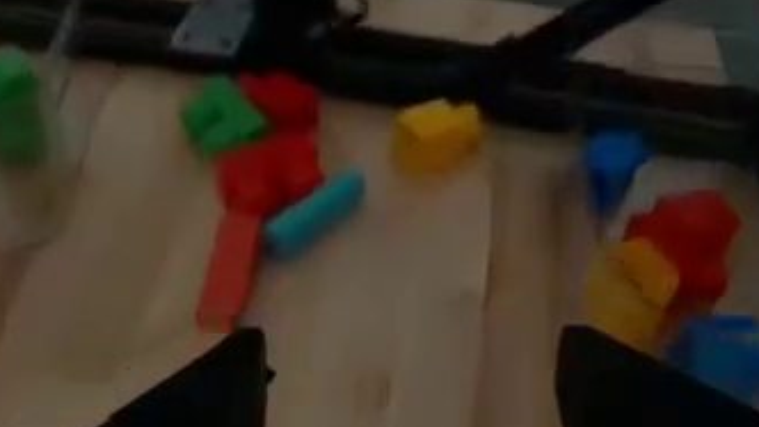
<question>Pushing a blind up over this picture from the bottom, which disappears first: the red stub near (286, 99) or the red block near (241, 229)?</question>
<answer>The red block.</answer>
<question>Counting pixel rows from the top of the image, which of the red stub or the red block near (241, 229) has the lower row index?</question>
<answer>The red stub.</answer>
